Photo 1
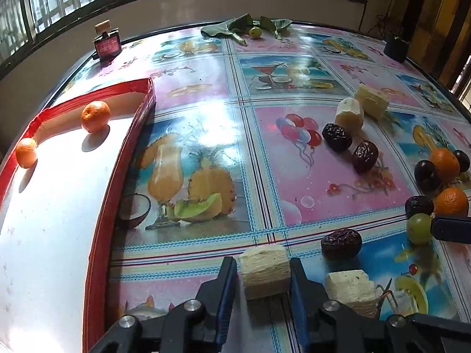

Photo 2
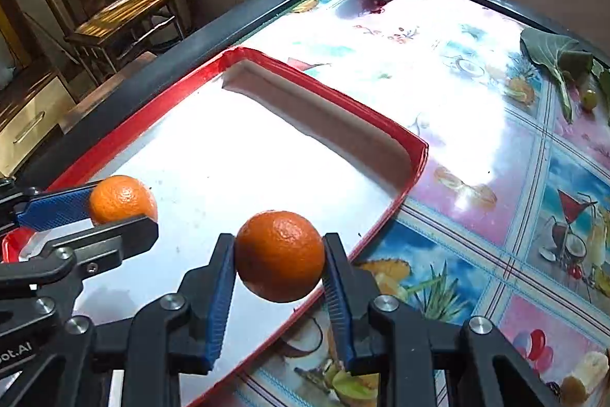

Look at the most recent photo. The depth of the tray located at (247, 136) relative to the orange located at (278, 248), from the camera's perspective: farther.
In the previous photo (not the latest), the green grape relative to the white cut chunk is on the right.
